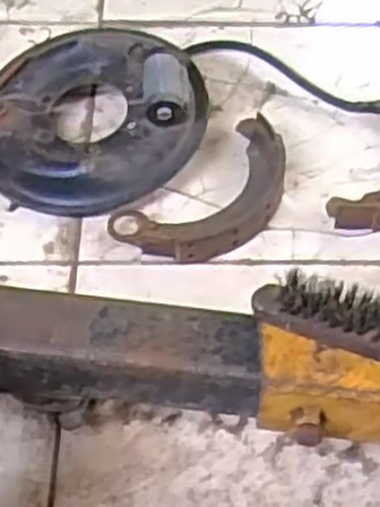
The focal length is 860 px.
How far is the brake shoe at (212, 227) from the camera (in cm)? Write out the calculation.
Edge pixels: (113, 239), (271, 124)
Actual size across the line of sight: about 21.2 cm
Size in pixels = sqrt((271 - 113)^2 + (239 - 124)^2) = 195 px
Distance = focal length * actual size / size in pixels = 860 * 21.2 / 195 = 93.5 cm
